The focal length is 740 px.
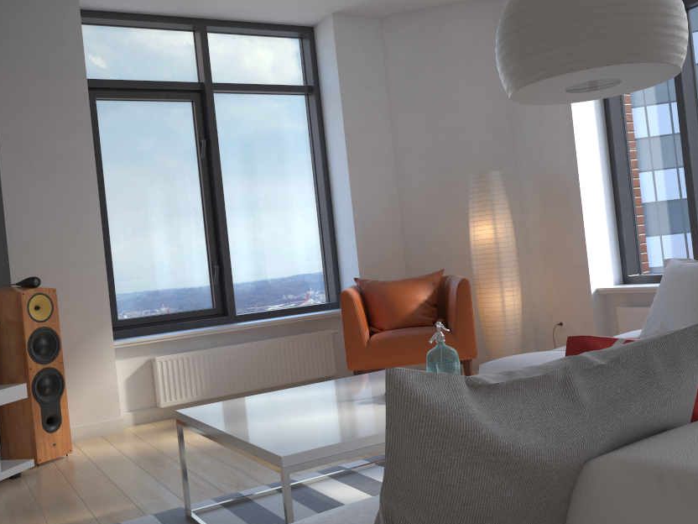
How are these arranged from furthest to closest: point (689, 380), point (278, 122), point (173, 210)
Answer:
point (278, 122) > point (173, 210) > point (689, 380)

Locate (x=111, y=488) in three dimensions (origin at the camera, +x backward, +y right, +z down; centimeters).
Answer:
(-367, -116, 110)

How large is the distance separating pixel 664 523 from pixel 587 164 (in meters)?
4.98

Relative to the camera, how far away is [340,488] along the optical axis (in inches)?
126

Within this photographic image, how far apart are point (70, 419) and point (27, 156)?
68.2 inches

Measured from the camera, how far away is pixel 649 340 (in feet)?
3.26

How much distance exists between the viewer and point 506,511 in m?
0.85

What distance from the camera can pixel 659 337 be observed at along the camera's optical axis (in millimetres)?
974

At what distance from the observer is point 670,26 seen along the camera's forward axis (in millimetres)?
2158

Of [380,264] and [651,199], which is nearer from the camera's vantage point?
[651,199]

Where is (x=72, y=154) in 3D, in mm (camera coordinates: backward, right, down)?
(-5001, -1845, -720)

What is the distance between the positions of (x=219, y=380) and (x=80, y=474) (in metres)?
1.54

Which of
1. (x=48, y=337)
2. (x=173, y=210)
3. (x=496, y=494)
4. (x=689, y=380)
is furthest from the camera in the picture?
(x=173, y=210)

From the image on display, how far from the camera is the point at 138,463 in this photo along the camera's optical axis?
4108 mm

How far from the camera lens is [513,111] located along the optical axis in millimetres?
5921

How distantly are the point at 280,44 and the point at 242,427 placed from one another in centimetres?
442

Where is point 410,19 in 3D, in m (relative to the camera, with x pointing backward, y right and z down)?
(-6.16, 0.51, -2.01)

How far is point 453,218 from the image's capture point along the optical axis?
6.10 metres

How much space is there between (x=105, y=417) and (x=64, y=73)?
2.31 metres

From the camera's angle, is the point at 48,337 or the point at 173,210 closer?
the point at 48,337

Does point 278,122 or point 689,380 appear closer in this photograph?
point 689,380

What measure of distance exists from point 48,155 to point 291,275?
2.14 m

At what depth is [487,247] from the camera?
5.51 metres
